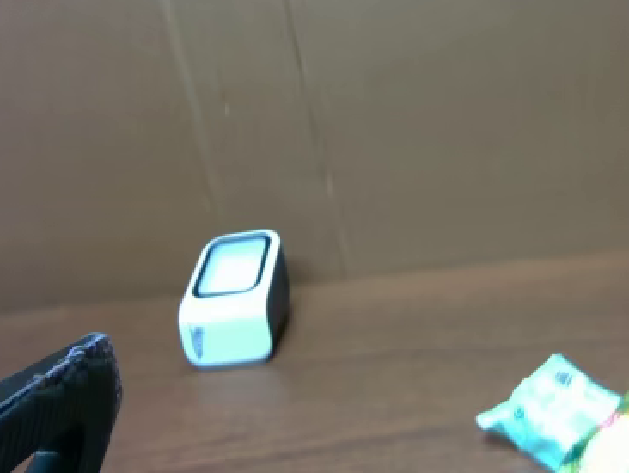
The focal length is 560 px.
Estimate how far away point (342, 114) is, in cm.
64.0
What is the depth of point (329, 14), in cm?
61.2
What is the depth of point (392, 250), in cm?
67.4
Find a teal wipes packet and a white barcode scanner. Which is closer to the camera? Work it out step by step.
Teal wipes packet: pixel (559, 405), depth: about 37.5 cm
White barcode scanner: pixel (236, 307), depth: about 53.3 cm
Compare the depths: 37.5 < 53.3
Closer: teal wipes packet
